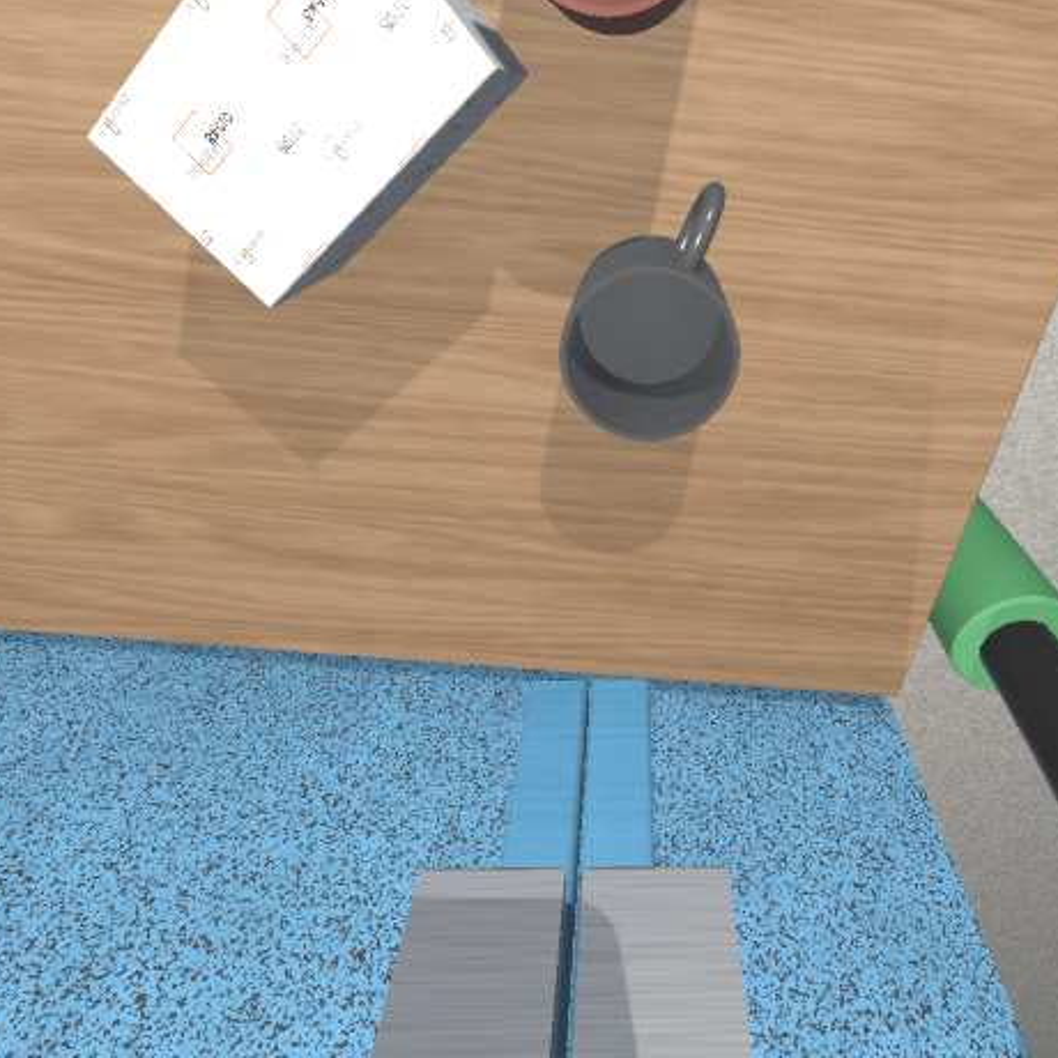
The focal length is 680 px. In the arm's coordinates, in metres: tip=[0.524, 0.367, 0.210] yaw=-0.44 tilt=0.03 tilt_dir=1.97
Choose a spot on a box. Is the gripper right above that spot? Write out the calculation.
Box: pixel (304, 104)
Going straight down, the gripper lands at: (626, 319)
Error right in the picture: about -0.122 m
Error up in the picture: about 0.107 m
Picture right, in the arm's axes = (cos(yaw), sin(yaw)) = (cos(-0.44), sin(-0.44)) = (0.905, -0.426)
Picture up, in the arm's axes = (-sin(yaw), cos(yaw)) = (0.426, 0.905)
Move = error right * picture right + error up * picture up = -0.122 * (0.905, -0.426) + 0.107 * (0.426, 0.905) = (-0.065, 0.149) m
Goal = tip + move = (0.524, 0.367) + (-0.065, 0.149) = (0.459, 0.516) m
Distance to move = sqrt((-0.065)^2 + 0.149^2) = 0.163 m
Lined up (within 0.02 m)? 0.163 >= 0.02, so no
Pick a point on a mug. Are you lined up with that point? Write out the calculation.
Mug: pixel (652, 332)
Going straight down, the gripper lands at: (626, 319)
Error right in the picture: about 0.015 m
Error up in the picture: about -0.008 m
Picture right, in the arm's axes = (cos(yaw), sin(yaw)) = (cos(-0.44), sin(-0.44)) = (0.905, -0.426)
Picture up, in the arm's axes = (-sin(yaw), cos(yaw)) = (0.426, 0.905)
Move = error right * picture right + error up * picture up = 0.015 * (0.905, -0.426) + (-0.008) * (0.426, 0.905) = (0.010, -0.014) m
Goal = tip + move = (0.524, 0.367) + (0.010, -0.014) = (0.534, 0.353) m
Distance to move = sqrt(0.010^2 + (-0.014)^2) = 0.017 m
Lined up (within 0.02 m)? 0.017 < 0.02, so yes
